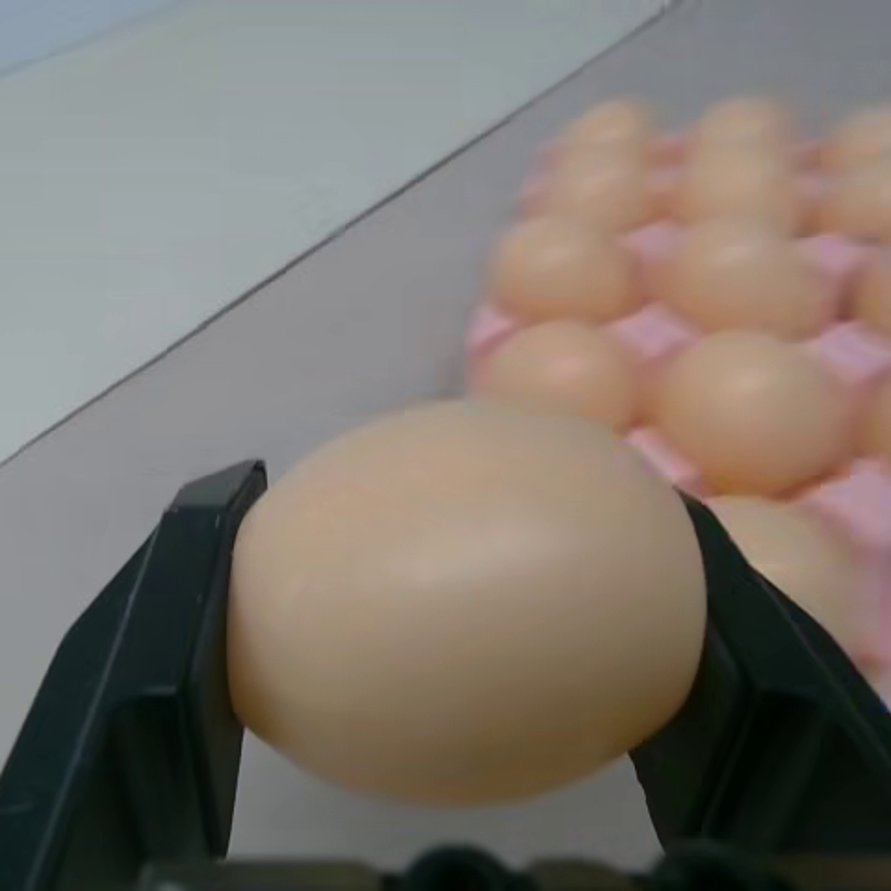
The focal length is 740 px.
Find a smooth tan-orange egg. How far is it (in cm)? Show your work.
Pixel: (557, 268)
Edges: (492, 268), (632, 268)
Span in pixels = 632 − 492 = 140 px
True span ≈ 3.5 cm
Depth = focal length × true span ÷ span in pixels = 740 × 3.5 ÷ 140 = 18.5 cm
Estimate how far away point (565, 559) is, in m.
0.063
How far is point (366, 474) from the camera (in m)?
0.070
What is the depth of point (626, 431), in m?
0.156
